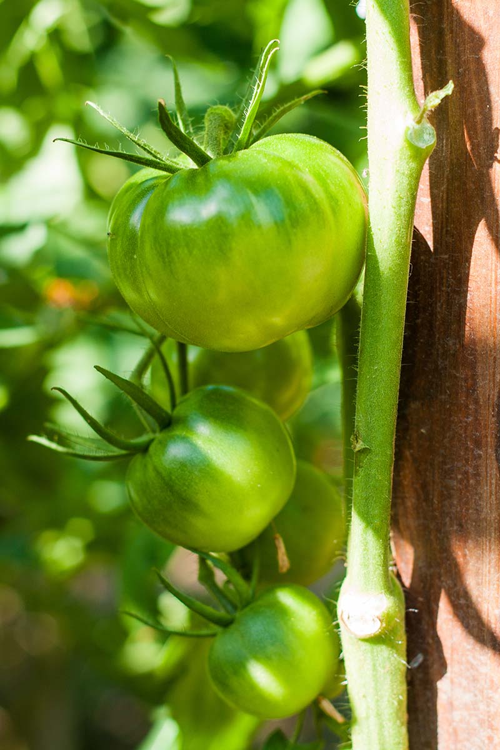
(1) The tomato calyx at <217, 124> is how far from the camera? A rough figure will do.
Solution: Around 15 inches.
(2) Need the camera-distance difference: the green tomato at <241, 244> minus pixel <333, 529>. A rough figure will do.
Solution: Around -4 inches.
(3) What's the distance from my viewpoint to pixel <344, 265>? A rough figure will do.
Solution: Around 14 inches.
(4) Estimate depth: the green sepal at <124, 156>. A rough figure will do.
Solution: Around 14 inches.
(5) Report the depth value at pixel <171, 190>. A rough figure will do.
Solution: Around 14 inches.
